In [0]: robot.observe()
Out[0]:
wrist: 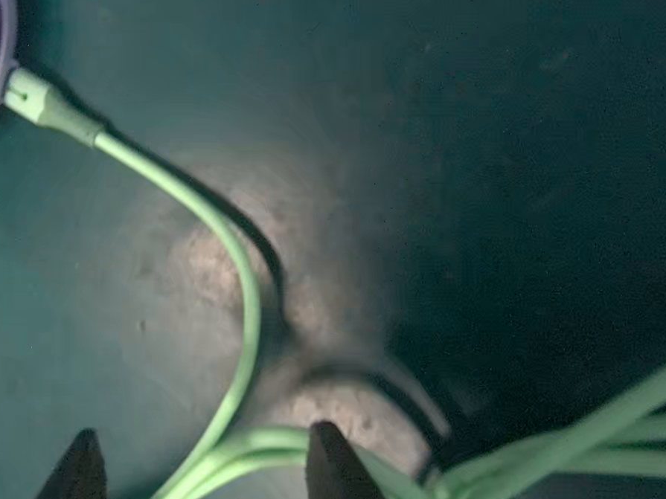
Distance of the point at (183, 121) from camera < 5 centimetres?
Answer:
Nope
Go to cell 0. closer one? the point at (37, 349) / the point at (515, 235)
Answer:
point at (515, 235)
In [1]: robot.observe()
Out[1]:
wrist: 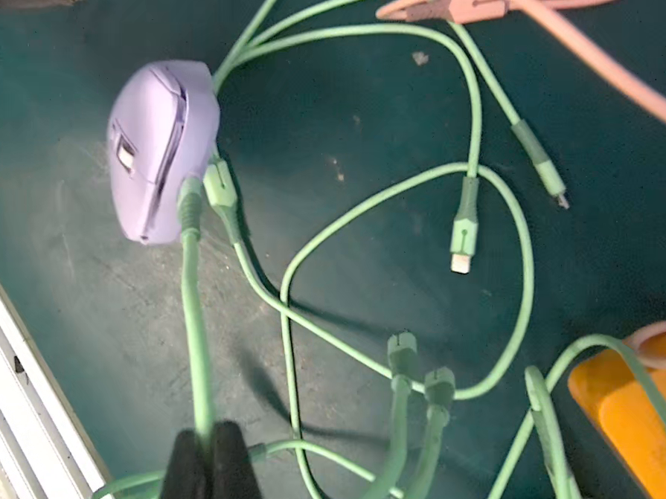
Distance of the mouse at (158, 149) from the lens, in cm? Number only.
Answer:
16.1
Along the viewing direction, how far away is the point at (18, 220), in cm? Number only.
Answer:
27.2
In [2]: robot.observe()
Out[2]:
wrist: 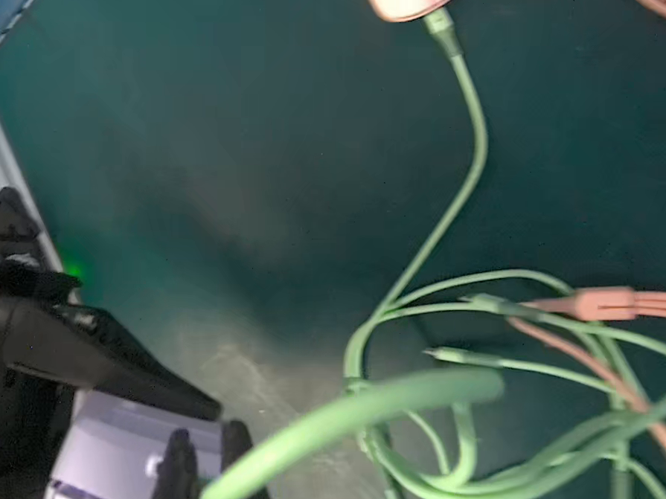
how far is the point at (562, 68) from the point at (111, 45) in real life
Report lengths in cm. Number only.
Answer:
33.9
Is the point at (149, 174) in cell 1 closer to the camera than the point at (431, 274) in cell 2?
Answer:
Yep
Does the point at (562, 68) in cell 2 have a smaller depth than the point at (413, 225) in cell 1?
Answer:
Nope
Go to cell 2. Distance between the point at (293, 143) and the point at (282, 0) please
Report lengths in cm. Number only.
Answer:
10.5
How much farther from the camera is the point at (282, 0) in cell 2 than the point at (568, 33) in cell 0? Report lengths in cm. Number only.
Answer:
25.9
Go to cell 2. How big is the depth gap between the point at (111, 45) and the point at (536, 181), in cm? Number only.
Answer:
8.6
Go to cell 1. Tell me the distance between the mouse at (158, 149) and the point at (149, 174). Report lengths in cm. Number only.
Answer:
1.0
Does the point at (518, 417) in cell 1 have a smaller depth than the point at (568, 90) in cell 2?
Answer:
Yep
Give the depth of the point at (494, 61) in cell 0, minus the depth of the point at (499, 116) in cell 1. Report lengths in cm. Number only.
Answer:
-14.1
